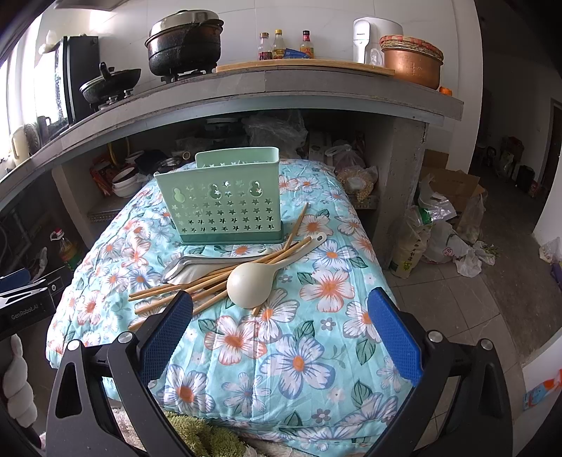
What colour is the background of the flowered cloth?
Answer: Light blue
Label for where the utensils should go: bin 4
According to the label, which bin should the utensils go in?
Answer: Bin 4
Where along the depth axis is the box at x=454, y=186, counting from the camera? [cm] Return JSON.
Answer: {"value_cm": 80.6}
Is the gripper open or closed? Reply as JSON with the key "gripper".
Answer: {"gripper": "open"}
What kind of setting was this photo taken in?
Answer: It was taken in a kitchen with a raised counter and a cloth-covered surface below it.
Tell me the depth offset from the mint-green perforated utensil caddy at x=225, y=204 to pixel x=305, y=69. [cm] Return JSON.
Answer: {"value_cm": 9.5}
